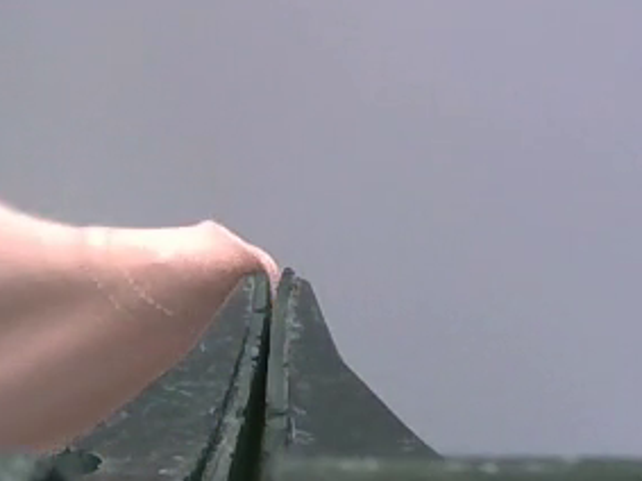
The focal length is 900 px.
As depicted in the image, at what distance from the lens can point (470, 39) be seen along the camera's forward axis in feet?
2.26

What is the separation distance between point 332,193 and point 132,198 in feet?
0.74

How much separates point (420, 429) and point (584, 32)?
401 millimetres

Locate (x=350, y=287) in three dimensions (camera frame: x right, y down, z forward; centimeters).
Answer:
(2.7, 4.2, 82.8)

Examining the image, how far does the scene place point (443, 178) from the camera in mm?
745

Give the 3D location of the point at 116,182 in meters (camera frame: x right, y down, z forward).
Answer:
(-0.208, -0.059, 0.902)

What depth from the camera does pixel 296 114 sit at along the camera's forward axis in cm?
78.3

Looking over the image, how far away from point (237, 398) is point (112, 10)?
2.585 ft

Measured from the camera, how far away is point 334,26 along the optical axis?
2.412 feet

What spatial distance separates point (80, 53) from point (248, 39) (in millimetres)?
191

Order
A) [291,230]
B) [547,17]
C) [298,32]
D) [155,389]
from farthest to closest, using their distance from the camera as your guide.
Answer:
1. [291,230]
2. [298,32]
3. [547,17]
4. [155,389]

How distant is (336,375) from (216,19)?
71.9cm

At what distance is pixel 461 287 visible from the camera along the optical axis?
778 millimetres

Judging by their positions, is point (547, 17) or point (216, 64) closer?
point (547, 17)

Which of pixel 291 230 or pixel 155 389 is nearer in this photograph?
pixel 155 389

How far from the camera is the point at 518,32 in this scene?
0.67m

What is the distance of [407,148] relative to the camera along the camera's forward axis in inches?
29.52

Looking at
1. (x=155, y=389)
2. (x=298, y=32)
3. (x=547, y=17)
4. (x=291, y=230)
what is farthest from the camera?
(x=291, y=230)

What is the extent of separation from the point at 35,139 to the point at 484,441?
54.3cm

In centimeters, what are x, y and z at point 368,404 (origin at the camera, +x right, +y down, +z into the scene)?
(0.5, 1.7, 9.2)

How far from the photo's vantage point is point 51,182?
94.1cm

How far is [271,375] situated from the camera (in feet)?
0.34

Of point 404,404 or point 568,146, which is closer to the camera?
point 568,146
